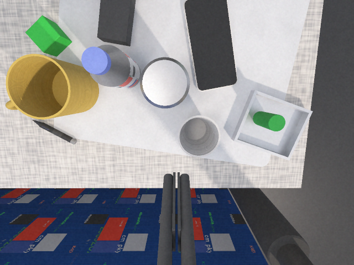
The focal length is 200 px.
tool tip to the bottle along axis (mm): 181
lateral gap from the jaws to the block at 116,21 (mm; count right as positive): -99
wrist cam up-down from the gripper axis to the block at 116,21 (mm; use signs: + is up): 65
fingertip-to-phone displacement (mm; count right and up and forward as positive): 62, 29, 315
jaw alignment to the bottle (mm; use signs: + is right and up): -80, 18
